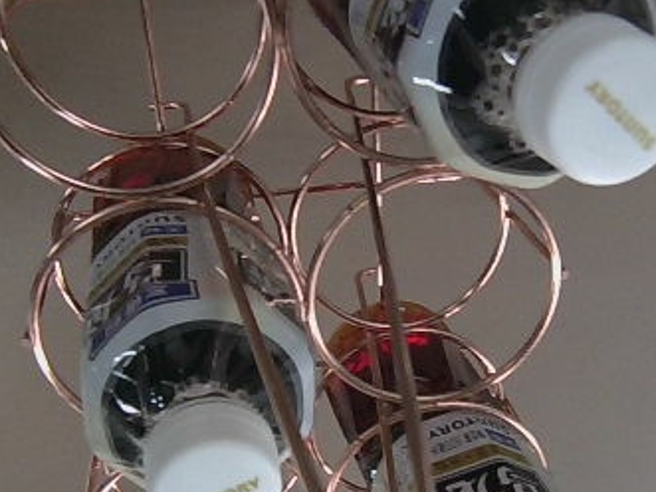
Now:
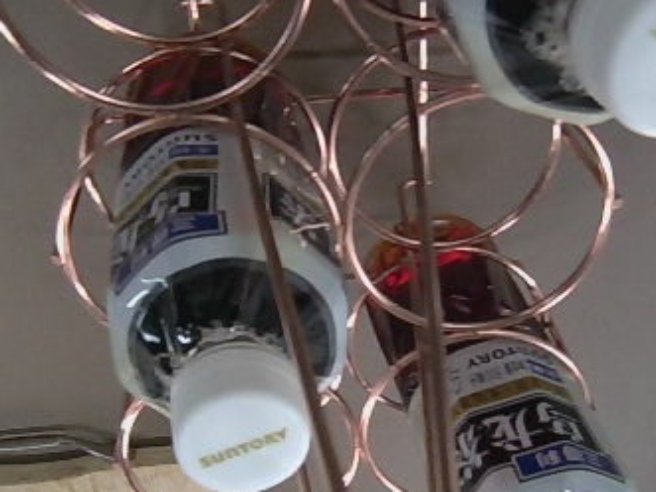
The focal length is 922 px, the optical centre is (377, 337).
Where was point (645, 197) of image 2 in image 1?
[550, 360]
